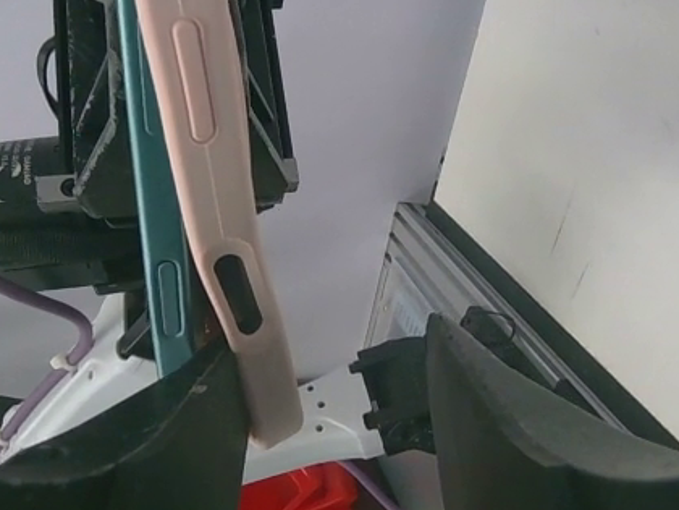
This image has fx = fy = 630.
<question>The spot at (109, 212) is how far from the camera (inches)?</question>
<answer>7.1 in</answer>
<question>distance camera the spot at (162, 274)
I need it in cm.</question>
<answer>11.7 cm</answer>
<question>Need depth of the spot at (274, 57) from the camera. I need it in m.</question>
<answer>0.223 m</answer>
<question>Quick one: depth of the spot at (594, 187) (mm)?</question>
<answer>473 mm</answer>
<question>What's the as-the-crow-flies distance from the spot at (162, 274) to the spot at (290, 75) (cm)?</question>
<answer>60.4 cm</answer>
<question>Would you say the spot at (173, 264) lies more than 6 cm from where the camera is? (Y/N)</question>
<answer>Y</answer>
